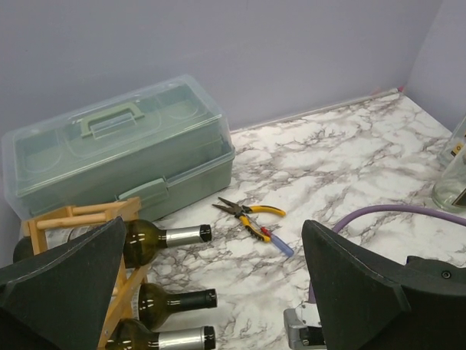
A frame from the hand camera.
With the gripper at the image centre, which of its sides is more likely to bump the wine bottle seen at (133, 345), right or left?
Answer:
Left
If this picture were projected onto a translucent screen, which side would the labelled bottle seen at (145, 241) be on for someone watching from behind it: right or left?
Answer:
Right
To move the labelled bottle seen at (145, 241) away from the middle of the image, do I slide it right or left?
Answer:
Left
